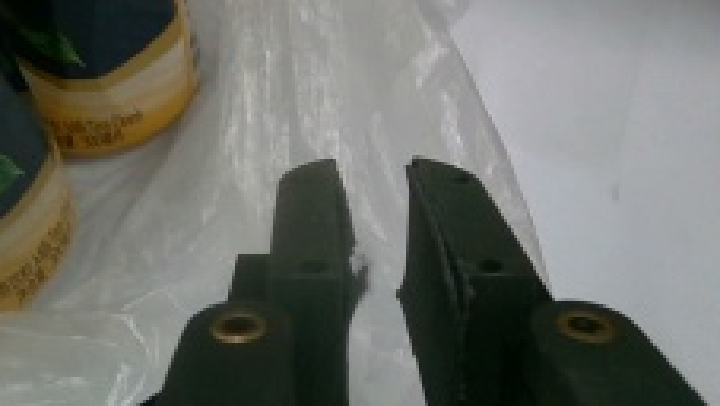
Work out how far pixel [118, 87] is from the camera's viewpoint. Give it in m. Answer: 0.16 m.
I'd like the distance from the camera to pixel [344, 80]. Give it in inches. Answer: 8 in.
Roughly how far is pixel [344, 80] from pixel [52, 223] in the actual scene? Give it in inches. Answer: 3 in.
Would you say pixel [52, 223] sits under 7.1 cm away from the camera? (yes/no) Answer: No.
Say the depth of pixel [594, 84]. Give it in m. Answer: 0.23 m.
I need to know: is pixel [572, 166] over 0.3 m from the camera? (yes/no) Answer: No.
